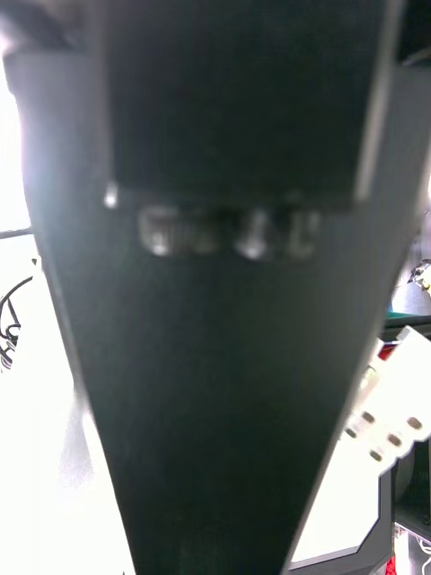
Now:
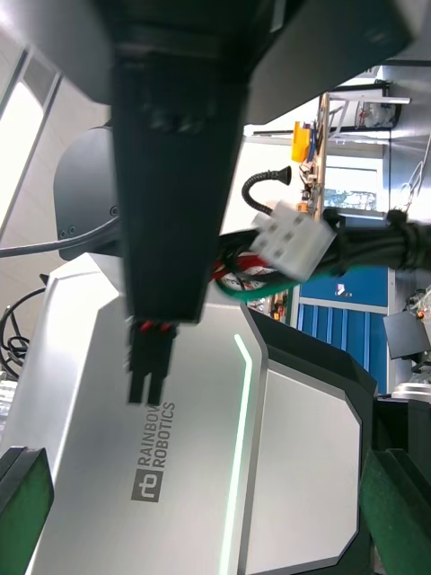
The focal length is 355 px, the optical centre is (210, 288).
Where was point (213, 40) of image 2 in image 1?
moved
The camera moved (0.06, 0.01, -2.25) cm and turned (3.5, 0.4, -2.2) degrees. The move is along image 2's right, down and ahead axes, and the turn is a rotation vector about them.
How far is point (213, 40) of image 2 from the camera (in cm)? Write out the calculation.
Same point in image 1: it moved, so can't triangulate
Depth by eye ≈ 5.7 cm
